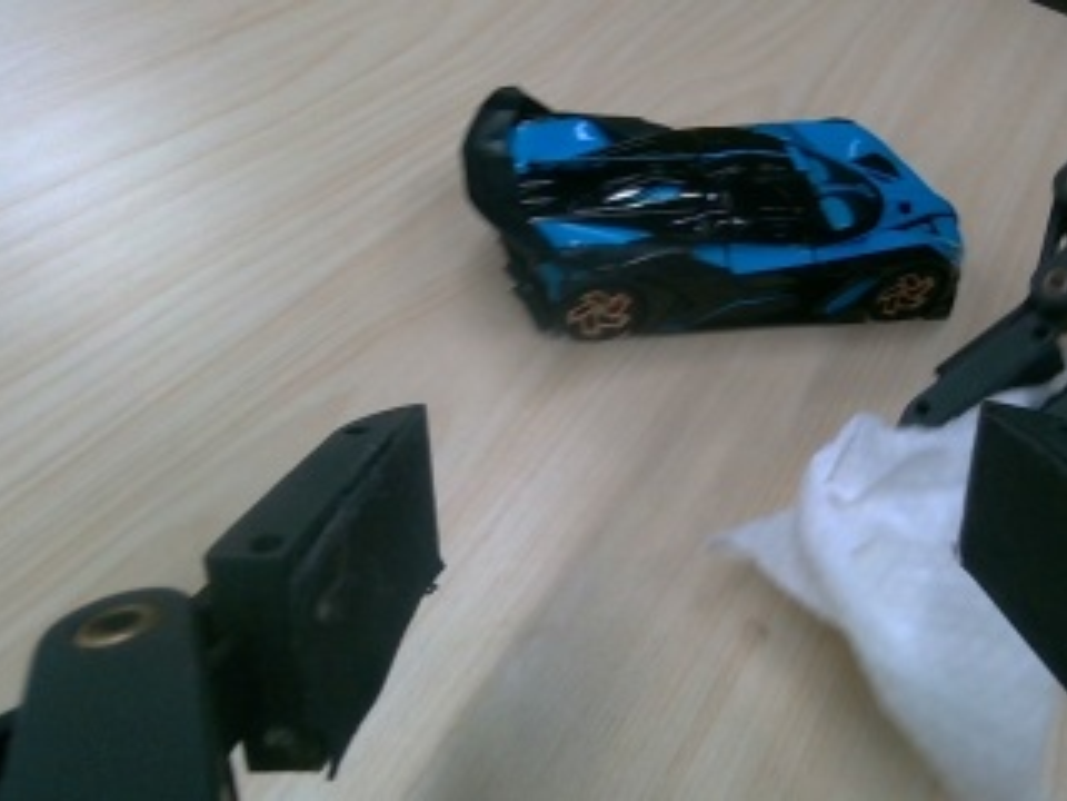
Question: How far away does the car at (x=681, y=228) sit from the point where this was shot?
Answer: 186 millimetres.

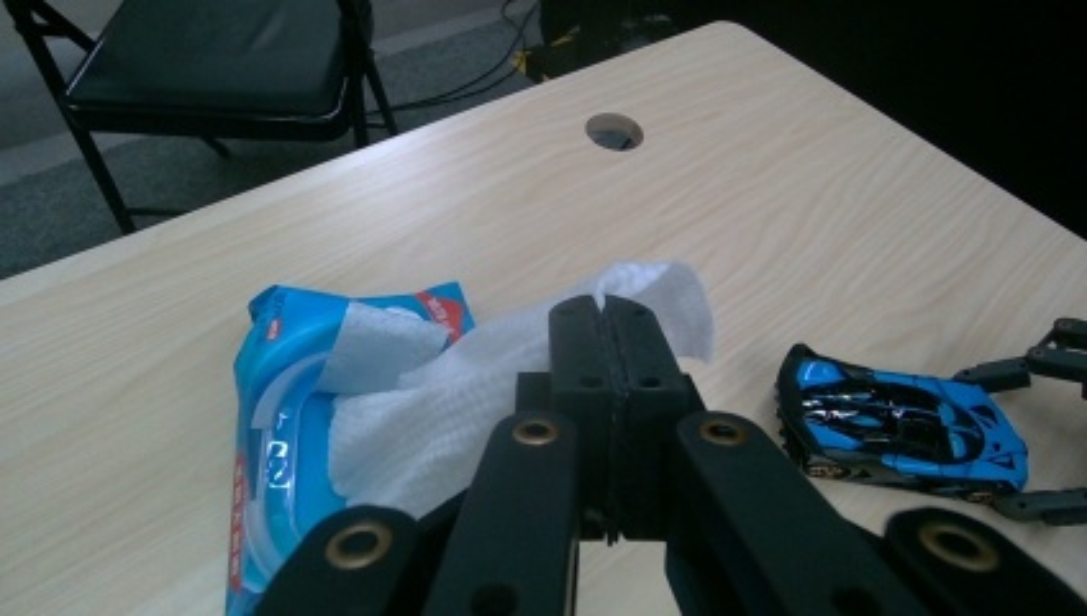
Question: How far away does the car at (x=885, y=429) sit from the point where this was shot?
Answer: 299 millimetres.

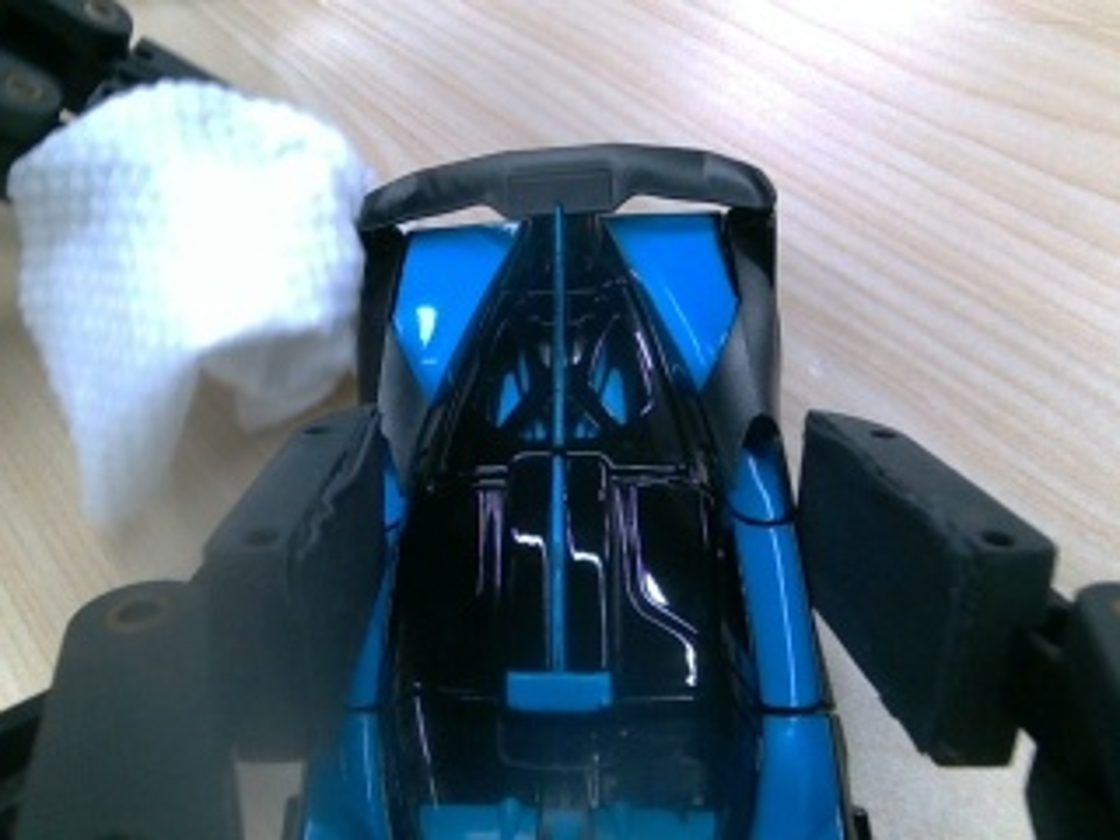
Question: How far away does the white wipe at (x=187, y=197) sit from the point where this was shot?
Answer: 114 millimetres.

